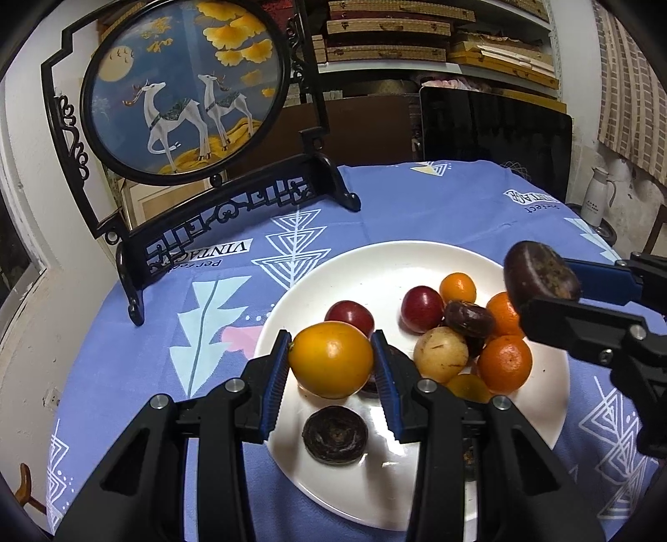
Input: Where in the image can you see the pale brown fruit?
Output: [441, 355]
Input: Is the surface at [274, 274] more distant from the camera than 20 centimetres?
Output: Yes.
